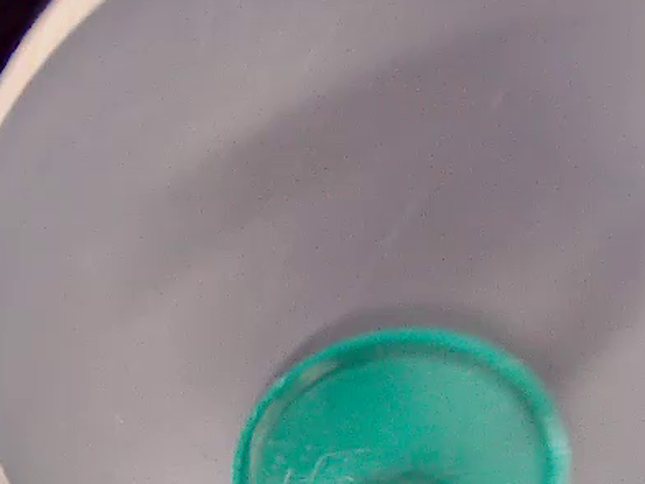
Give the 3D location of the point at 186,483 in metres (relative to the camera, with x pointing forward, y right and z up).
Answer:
(0.105, -0.042, -0.064)

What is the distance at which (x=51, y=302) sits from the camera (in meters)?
0.11

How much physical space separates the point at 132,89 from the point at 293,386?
0.11m

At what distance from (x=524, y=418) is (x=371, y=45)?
0.367ft

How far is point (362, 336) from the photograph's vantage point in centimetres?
11.0

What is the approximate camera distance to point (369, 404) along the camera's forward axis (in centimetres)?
10.6

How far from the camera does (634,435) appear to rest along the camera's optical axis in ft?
0.34

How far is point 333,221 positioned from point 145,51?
3.82 inches

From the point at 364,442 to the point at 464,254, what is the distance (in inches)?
2.08

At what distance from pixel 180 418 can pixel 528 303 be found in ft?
0.32

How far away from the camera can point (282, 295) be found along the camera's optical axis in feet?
0.37

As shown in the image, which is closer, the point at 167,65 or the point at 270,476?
the point at 270,476

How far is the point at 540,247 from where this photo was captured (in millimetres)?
113

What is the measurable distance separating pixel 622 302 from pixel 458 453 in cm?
6.5

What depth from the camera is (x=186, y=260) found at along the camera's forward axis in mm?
114

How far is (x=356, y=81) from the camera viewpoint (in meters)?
0.12

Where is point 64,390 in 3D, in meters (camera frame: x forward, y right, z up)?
(0.110, -0.088, -0.042)

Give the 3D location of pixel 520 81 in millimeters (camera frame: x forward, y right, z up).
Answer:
(121, 56, 50)

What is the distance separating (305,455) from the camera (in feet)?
0.34

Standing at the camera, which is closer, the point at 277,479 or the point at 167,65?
the point at 277,479

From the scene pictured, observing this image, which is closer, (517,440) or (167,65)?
(517,440)
